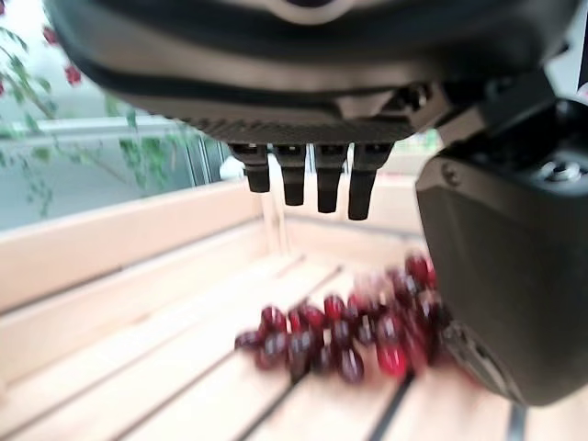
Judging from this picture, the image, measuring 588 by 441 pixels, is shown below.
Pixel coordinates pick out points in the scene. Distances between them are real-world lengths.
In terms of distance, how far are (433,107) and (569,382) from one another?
0.232ft

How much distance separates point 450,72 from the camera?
0.152 ft

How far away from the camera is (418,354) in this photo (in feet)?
0.636

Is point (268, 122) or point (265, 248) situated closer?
point (268, 122)

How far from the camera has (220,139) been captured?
7.3 cm

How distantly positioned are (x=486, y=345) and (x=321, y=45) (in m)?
0.080

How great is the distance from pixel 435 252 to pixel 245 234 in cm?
34.1

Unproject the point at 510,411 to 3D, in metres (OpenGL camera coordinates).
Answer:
(0.117, -0.104, -0.161)

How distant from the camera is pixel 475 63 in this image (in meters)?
0.045

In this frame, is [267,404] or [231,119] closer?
[231,119]

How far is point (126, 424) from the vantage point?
0.188 m

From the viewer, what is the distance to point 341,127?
64 mm

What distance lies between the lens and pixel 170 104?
5.4 centimetres

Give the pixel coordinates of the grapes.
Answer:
(340, 332)

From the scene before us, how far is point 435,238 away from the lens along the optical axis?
7.3 centimetres

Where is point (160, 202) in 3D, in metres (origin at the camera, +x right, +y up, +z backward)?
(-0.164, 0.031, -0.313)

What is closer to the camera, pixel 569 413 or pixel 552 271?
pixel 552 271

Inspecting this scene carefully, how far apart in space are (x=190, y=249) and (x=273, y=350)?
179mm
